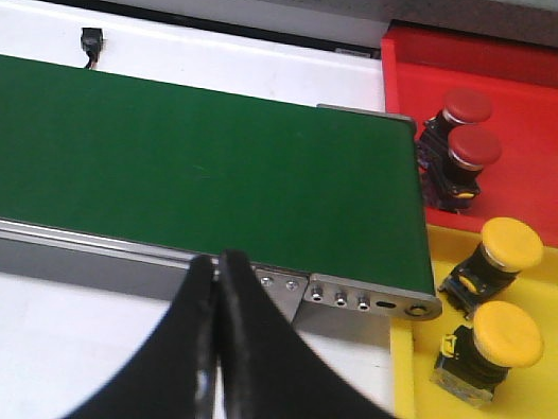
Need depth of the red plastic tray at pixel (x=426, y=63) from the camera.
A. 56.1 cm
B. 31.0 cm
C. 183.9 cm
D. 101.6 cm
A. 56.1 cm
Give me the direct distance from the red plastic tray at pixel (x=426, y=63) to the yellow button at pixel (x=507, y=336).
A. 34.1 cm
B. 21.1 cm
A. 34.1 cm
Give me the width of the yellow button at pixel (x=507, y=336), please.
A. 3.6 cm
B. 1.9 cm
A. 3.6 cm
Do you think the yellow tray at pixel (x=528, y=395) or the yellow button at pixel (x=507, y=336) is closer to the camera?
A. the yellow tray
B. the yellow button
B. the yellow button
